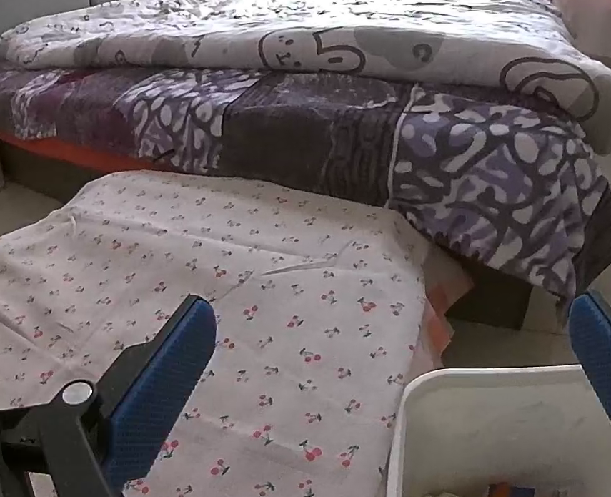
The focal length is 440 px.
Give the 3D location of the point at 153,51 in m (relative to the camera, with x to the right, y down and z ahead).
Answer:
(-0.364, -0.424, 0.889)

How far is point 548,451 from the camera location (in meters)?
0.350

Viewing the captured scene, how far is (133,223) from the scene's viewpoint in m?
0.532

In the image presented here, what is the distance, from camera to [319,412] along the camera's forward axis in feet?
1.024

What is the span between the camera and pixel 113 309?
422 millimetres

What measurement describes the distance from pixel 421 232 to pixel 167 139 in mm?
455

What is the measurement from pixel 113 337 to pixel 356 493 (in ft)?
0.858

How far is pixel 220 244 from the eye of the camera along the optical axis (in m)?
0.482

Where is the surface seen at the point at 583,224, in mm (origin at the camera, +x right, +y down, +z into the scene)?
(343, -21, 470)

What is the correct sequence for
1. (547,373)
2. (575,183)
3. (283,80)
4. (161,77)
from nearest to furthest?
(547,373) < (575,183) < (283,80) < (161,77)

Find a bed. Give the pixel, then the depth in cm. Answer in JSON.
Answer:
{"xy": [294, 91], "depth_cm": 64.0}

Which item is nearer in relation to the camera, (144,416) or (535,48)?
(144,416)

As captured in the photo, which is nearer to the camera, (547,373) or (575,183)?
(547,373)

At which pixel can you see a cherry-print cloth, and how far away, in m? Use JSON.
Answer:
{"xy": [230, 320], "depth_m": 0.400}

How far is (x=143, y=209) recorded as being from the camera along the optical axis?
1.851 ft

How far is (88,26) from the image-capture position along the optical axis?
1467mm

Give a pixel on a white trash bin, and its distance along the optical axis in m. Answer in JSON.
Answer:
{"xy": [473, 405], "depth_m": 0.327}

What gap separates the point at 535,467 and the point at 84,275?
530 millimetres

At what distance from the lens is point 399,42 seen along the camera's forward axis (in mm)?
611

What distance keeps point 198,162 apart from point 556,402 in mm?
605
